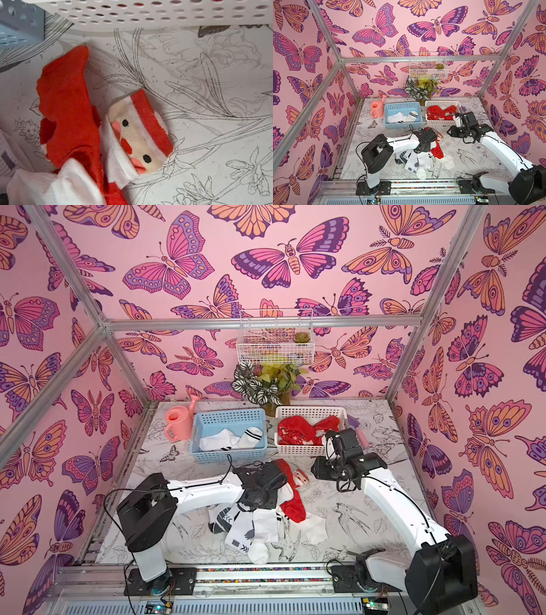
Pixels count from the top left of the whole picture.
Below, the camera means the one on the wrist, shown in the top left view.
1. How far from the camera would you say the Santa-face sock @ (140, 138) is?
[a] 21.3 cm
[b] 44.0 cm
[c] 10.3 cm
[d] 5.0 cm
a
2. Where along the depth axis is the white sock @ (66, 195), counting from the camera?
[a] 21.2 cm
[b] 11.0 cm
a
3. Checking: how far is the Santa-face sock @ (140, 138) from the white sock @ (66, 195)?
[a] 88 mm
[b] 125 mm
a
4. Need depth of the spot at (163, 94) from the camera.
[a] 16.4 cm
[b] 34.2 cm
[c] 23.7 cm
c
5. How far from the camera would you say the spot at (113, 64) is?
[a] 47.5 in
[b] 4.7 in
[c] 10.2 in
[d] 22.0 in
c
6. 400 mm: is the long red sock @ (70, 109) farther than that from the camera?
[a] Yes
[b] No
b
